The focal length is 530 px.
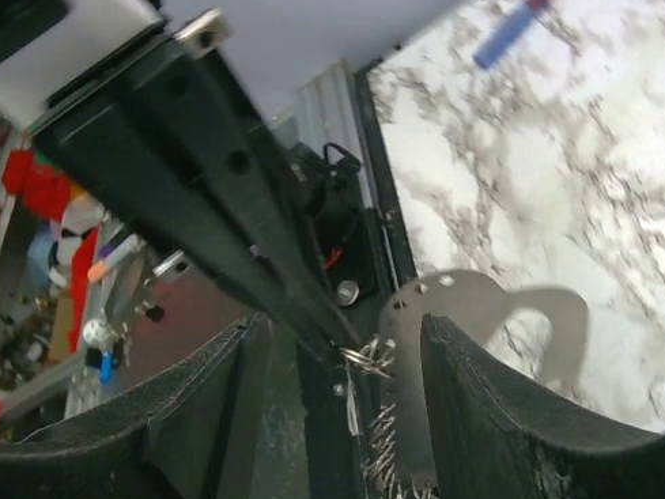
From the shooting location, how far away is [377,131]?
661mm

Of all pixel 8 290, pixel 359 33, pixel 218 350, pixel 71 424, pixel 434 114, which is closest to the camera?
pixel 71 424

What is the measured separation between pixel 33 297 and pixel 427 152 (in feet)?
7.149

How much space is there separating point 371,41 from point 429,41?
112mm

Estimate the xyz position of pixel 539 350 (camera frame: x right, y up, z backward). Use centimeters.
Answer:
(16.4, -8.0, -41.3)

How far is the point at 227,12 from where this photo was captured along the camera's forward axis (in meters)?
0.704

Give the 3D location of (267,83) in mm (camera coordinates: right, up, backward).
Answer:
(-95, 244, -793)

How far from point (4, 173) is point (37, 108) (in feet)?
8.251

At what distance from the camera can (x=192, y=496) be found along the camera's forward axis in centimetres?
8.5

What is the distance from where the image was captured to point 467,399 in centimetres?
8.5

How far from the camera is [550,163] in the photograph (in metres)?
0.481

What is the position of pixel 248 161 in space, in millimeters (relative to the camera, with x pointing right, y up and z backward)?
(-30, 32, -194)

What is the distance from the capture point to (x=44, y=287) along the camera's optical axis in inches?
91.93

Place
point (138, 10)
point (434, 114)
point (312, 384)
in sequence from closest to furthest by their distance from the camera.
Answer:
point (138, 10) < point (312, 384) < point (434, 114)

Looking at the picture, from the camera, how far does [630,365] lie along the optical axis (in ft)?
1.200

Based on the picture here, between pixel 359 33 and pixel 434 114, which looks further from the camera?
pixel 359 33

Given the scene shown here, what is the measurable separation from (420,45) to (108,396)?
650 mm

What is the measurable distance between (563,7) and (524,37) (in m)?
0.048

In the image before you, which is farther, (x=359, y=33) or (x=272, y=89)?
(x=272, y=89)

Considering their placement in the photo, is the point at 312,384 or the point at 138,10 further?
the point at 312,384

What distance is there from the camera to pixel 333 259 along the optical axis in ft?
1.946

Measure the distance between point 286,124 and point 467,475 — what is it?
0.753m

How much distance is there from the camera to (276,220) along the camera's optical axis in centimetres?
19.5
